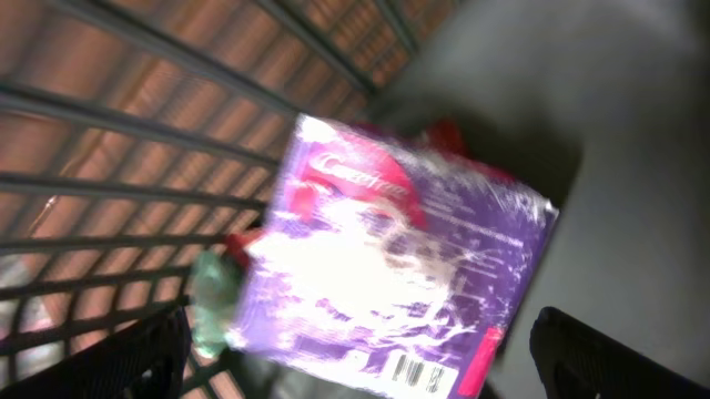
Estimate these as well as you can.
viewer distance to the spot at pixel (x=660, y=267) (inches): 7.3
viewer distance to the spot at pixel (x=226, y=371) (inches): 10.5
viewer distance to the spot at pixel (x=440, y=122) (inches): 9.0
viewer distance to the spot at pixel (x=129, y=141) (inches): 5.1
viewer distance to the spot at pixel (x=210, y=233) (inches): 8.2
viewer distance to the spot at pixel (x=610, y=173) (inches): 7.7
